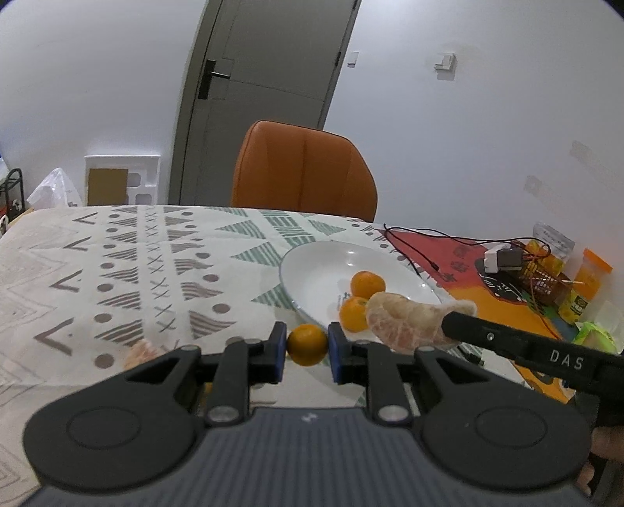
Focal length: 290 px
The camera sees the point at (491,130) at a depth of 784 mm.
The camera sees the point at (437,224) at a depth of 1047 mm.
The camera sees the point at (318,243) at a depth of 389 mm.
The camera sees the point at (430,132) at a depth of 1030 mm.
The camera sees the point at (438,468) at a depth of 40 mm.
